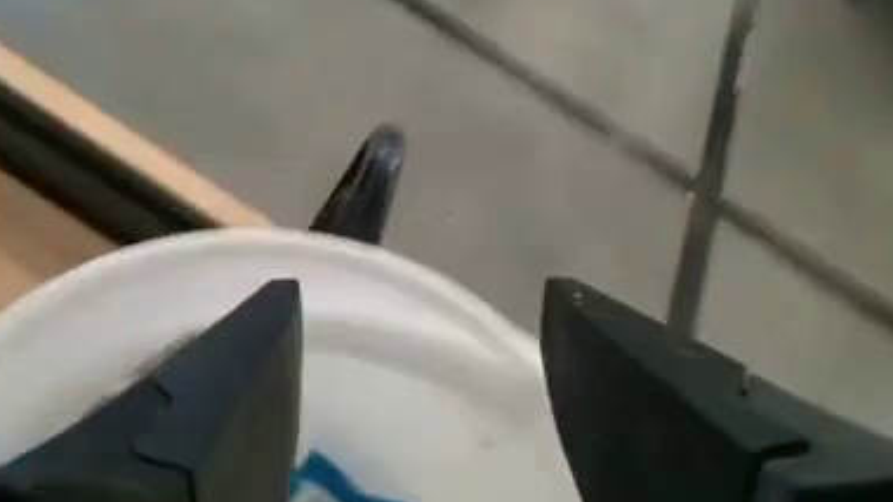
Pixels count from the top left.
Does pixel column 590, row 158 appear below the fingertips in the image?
No.
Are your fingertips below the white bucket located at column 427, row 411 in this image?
No.
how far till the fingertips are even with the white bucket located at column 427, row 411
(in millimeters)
Roughly 46 millimeters.
